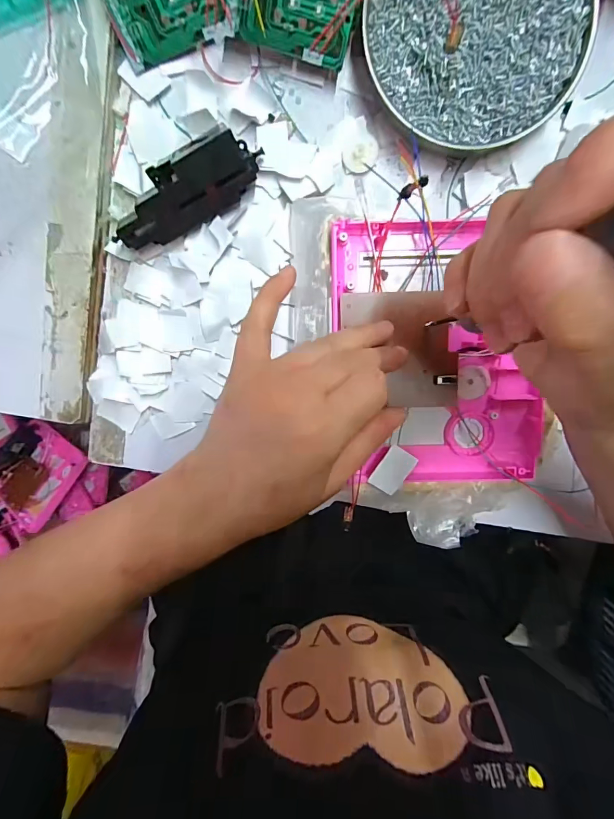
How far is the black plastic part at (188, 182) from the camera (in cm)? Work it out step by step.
Endpoints: (113, 238), (262, 149)
Physical size ≈ 11.0 cm
Size in pixels = √((262 − 113)² + (238 − 149)²) = 174 px
Focal length ≈ 390 px
Distance = focal length × physical size / size in pixels = 390 × 11.0 / 174 = 24.7 cm
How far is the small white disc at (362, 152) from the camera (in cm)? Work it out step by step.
Endpoints: (362, 136), (362, 174)
Physical size ≈ 2.6 cm
Size in pixels = 174 − 136 = 38 px
Distance = focal length × physical size / size in pixels = 390 × 2.6 / 38 = 26.7 cm
